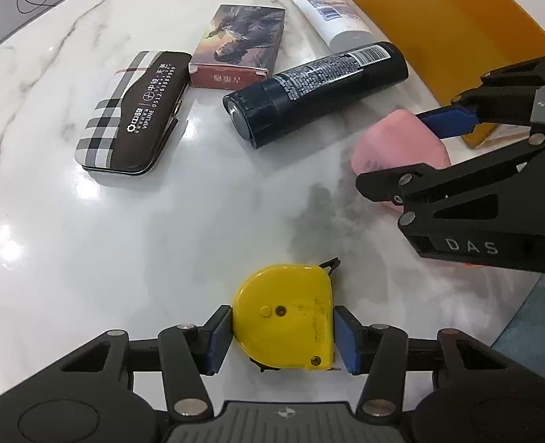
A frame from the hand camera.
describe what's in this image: A gripper's black fingers are around a yellow round-faced object on a white marble-look surface, with a plaid-and-dark case, a small box, a dark cylinder, a pink item and another black robotic part nearby.
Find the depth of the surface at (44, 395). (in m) 0.052
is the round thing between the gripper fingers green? No, it's yellow.
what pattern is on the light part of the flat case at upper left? It has a black and white plaid check.
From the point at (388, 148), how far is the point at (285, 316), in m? 0.100
